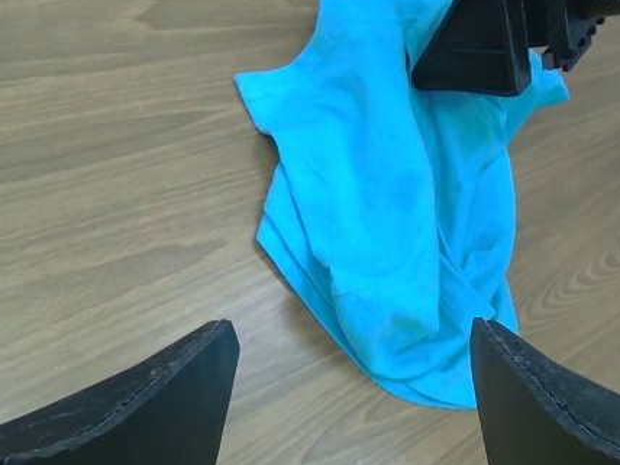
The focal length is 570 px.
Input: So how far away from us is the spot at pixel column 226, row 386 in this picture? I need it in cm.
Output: ~14.2 cm.
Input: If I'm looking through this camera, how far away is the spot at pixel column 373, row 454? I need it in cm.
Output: ~31.5 cm.
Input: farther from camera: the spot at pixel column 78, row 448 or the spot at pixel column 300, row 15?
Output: The spot at pixel column 300, row 15.
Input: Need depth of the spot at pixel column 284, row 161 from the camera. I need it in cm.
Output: ~34.9 cm.
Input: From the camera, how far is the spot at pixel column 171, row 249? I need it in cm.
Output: ~32.1 cm.
